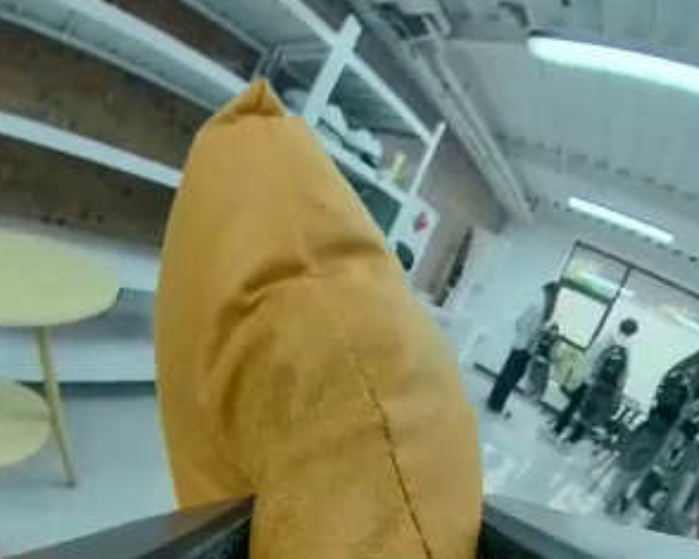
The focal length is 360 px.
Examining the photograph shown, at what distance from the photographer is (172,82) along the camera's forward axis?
160.5cm

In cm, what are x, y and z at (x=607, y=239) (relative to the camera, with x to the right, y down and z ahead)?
(382.4, -68.9, 473.0)

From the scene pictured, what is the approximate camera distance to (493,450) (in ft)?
8.642

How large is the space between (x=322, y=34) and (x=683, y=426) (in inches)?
133.00

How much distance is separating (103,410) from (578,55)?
2.987 metres

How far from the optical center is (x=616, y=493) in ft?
6.998

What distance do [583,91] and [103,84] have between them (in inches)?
126.28

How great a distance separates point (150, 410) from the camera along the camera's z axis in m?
1.495

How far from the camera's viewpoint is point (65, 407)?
4.014ft

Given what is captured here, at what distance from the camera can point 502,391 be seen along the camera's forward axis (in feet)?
12.087

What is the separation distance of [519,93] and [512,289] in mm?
3189

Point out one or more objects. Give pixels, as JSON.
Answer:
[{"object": "pillow", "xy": [324, 429]}]

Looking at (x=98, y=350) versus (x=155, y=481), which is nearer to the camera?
(x=155, y=481)

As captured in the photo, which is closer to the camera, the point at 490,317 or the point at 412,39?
the point at 412,39

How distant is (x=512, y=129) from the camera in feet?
12.188

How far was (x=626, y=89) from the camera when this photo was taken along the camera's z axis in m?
2.124

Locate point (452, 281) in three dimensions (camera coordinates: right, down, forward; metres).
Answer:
(1.378, 0.018, 4.712)

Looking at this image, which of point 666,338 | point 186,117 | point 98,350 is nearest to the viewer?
point 98,350
